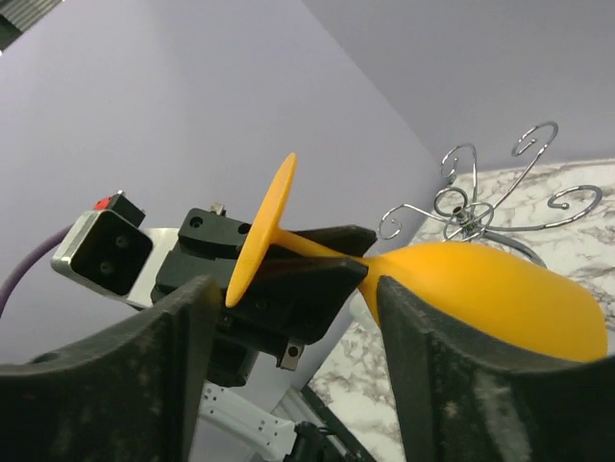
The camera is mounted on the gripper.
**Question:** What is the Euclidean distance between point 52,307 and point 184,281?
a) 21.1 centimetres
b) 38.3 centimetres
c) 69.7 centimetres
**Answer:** c

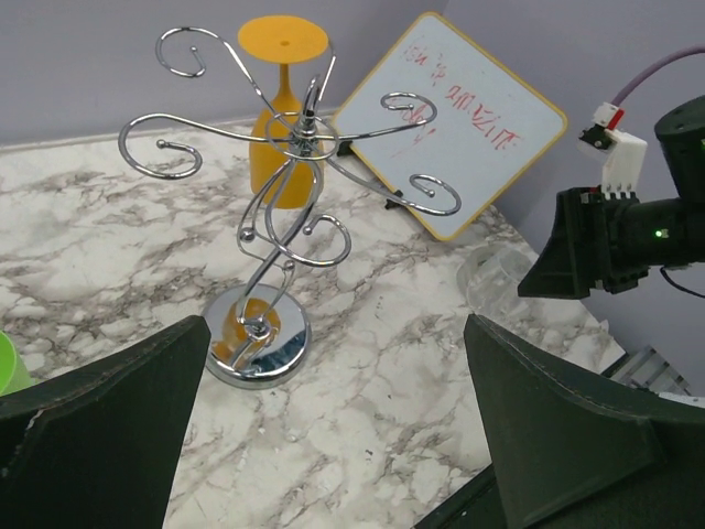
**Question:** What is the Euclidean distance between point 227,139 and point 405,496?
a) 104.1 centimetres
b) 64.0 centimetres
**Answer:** b

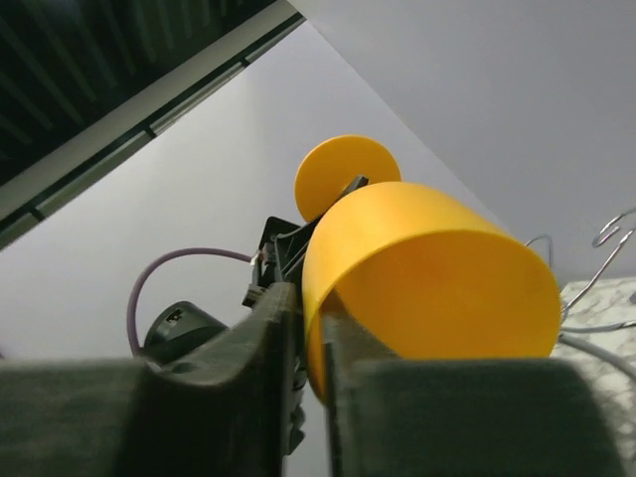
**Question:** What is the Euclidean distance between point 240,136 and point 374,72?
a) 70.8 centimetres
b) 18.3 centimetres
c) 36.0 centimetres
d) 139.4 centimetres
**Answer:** c

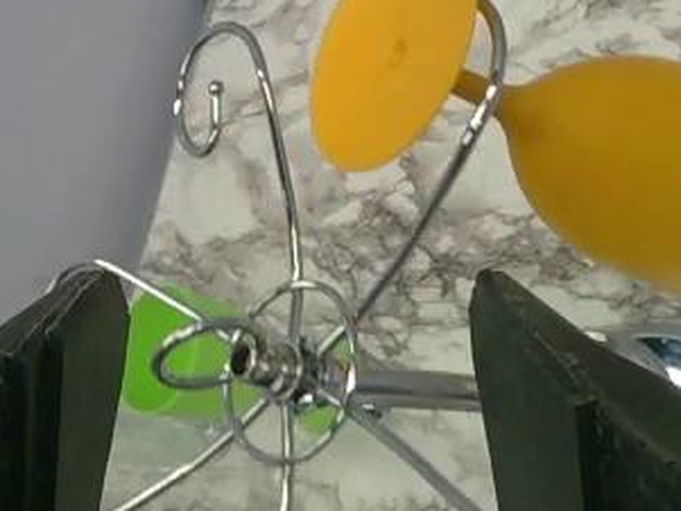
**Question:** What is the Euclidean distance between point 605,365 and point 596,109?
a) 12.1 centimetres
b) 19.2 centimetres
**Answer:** b

